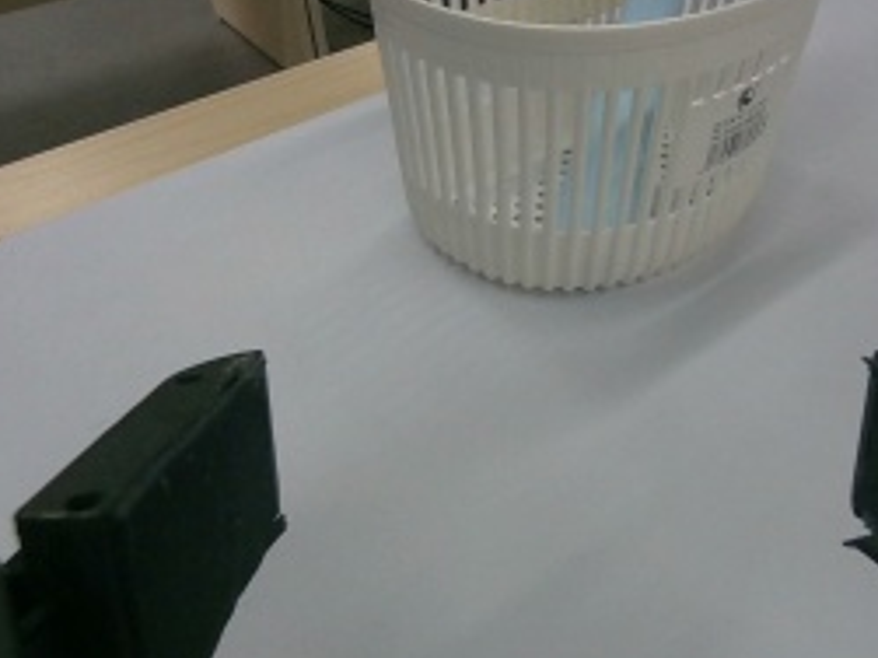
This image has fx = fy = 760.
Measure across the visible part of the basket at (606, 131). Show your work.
Physical span ≈ 13.0 cm
Edge pixels: (390, 105), (781, 105)
Span in the image = 781 − 390 = 391 px
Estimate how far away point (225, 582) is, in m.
0.08
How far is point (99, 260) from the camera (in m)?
0.30
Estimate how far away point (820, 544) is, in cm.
21.1
